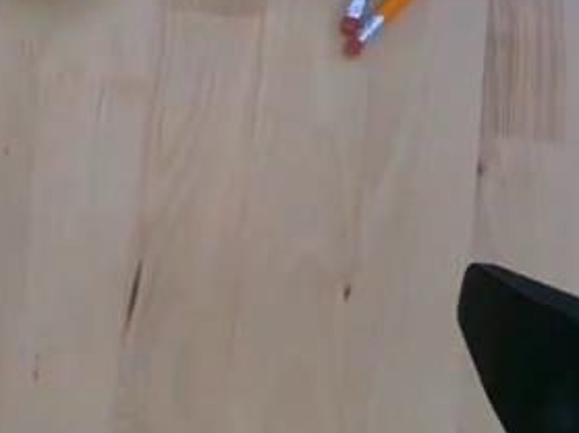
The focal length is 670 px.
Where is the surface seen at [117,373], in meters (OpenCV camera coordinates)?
(-0.071, 0.065, 0.272)

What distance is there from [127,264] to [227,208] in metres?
0.048

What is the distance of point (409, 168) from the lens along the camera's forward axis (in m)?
0.293

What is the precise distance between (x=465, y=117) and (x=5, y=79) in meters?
0.196

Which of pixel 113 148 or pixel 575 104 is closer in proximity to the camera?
pixel 113 148

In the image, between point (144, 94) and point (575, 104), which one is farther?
point (575, 104)

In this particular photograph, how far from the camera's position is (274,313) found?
282 mm

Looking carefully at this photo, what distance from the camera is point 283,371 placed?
28.1 centimetres

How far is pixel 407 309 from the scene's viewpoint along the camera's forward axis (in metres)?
0.289

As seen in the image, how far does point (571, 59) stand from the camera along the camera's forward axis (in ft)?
1.002

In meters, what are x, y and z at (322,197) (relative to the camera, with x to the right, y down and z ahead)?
(0.012, -0.008, 0.287)

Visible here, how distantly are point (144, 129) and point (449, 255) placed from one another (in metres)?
0.136

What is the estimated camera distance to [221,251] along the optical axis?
280 millimetres

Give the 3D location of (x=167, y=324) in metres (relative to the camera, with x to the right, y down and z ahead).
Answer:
(-0.051, 0.045, 0.276)

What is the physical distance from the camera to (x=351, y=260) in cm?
28.8

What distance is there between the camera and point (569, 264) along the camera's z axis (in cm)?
30.0

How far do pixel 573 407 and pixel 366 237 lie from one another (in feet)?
0.651

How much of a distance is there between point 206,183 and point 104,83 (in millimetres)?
61

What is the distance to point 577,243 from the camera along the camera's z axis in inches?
11.84

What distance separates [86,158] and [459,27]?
168 millimetres
